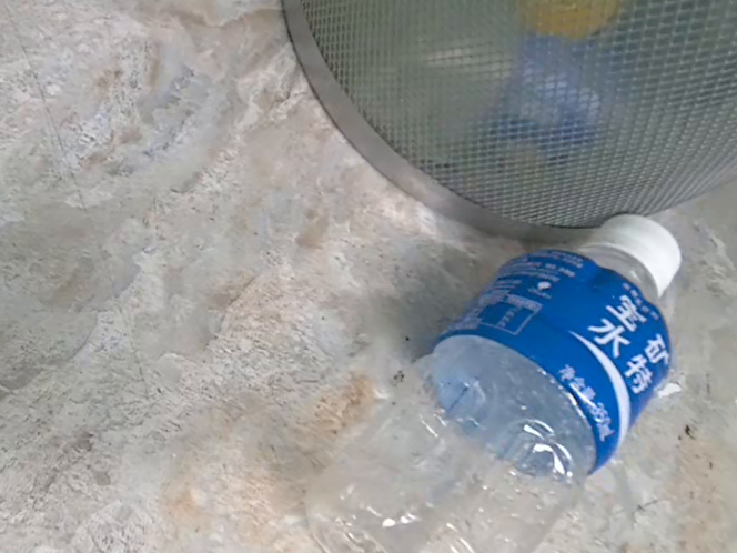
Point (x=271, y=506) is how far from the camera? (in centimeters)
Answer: Around 26.2 cm.
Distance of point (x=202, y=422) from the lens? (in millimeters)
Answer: Depth: 260 mm.
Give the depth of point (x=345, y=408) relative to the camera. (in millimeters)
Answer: That's 286 mm.
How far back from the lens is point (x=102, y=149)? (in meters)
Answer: 0.274 m, roughly.
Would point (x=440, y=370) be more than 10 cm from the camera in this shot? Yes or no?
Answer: yes
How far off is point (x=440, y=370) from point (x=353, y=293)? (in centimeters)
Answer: About 4.5 cm, straight-line.
